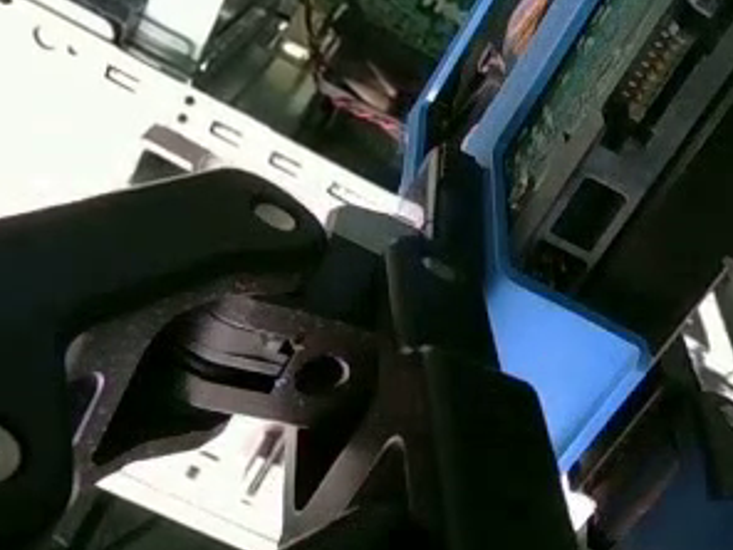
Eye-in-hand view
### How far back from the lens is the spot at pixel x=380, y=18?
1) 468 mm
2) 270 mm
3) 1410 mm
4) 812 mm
1)

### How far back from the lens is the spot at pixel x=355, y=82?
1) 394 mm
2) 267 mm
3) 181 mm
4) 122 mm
1)

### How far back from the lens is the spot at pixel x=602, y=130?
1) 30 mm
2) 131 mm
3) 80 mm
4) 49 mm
2)

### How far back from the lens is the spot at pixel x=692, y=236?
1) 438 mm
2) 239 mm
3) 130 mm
3)

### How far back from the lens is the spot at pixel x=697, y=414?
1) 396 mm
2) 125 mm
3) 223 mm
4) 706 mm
2)

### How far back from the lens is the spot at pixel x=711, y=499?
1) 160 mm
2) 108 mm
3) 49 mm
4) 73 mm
2)

